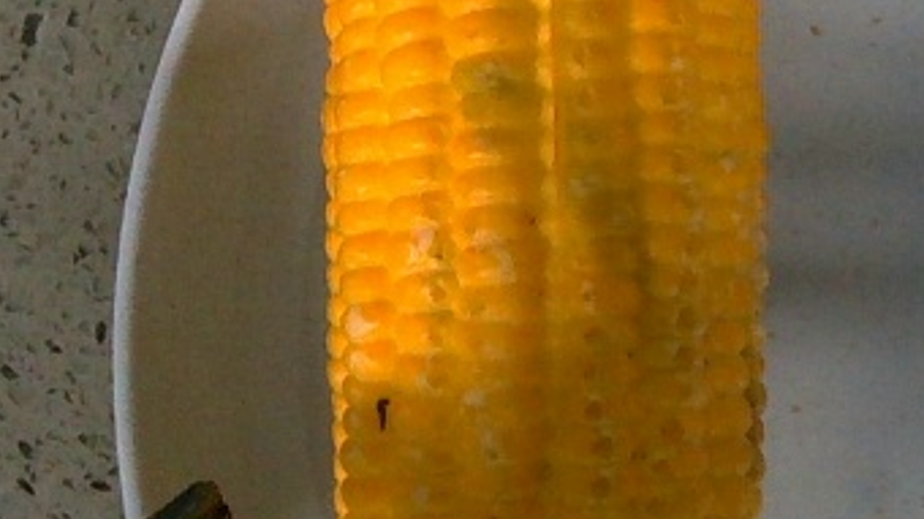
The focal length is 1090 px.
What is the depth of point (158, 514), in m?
0.092
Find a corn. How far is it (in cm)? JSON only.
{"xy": [544, 115], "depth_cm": 10.5}
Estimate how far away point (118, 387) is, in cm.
13.0
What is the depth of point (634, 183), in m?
0.106
